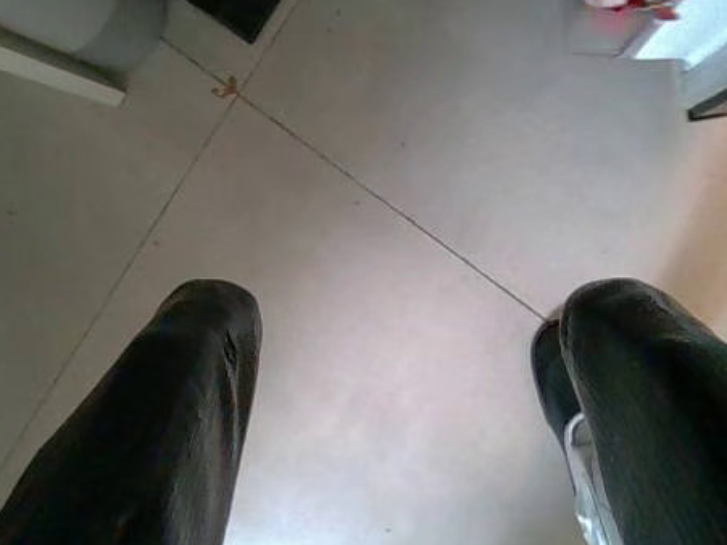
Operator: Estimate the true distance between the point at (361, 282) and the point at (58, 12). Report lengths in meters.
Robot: roughly 0.361 m
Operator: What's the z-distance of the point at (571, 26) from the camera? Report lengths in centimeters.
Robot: roughly 60.5 cm
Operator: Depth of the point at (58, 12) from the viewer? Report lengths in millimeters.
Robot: roughly 550 mm
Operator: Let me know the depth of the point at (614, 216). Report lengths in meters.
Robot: roughly 0.619 m
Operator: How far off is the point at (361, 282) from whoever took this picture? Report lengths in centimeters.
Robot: roughly 66.9 cm
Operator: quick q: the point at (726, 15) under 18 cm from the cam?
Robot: no
